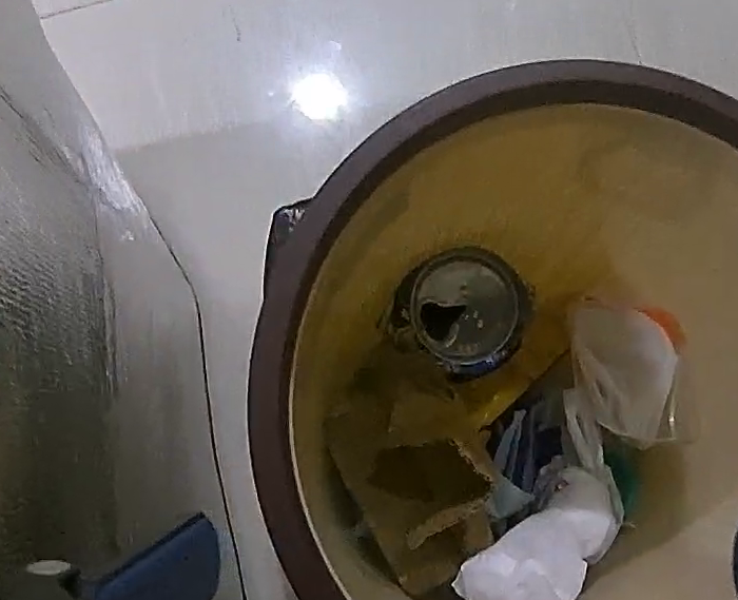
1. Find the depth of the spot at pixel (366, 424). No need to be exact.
about 407 mm
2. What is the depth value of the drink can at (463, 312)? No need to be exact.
about 392 mm
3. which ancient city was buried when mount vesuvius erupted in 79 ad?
pompeii
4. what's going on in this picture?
it's a look down into a round bin with a brown rim, holding an opened drink can, torn cardboard, clear plastic and crumpled white material, on a shiny pale floor.
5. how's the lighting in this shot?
there's a bright glare spot on the floor, while the inside of the bin is dimmer.
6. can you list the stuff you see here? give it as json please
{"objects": ["round bin with a brown rim", "opened drink can", "torn brown cardboard", "clear plastic with an orange part", "crumpled white material", "shiny pale floor", "dark blue object at the bottom edge"]}
